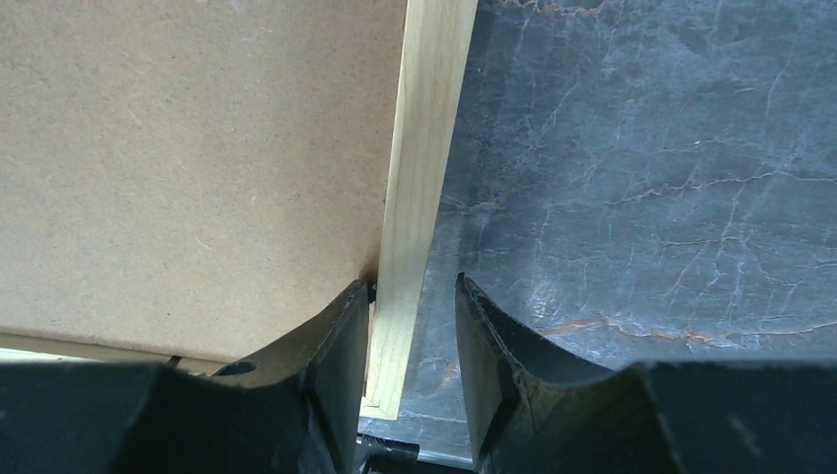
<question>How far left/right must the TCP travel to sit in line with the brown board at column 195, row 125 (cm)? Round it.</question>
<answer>Left by 6 centimeters</answer>
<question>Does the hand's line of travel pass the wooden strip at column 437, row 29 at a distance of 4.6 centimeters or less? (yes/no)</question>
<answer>No</answer>
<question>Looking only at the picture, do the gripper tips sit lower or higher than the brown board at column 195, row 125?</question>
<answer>Lower</answer>
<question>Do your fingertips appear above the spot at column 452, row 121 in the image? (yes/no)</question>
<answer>No</answer>
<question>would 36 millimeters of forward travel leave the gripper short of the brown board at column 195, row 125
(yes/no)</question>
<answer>No</answer>
